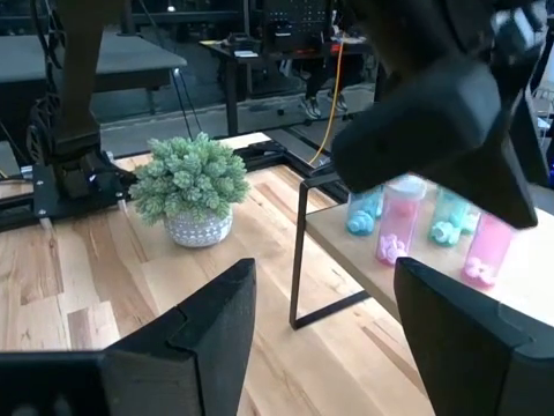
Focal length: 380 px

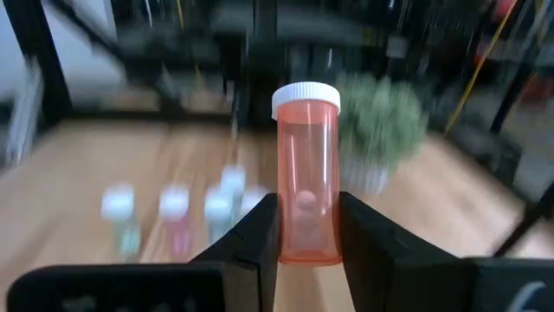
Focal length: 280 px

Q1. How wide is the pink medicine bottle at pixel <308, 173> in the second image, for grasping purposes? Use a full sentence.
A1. The physical width of the pink medicine bottle at pixel <308, 173> in the second image comes out to 2.2 cm.

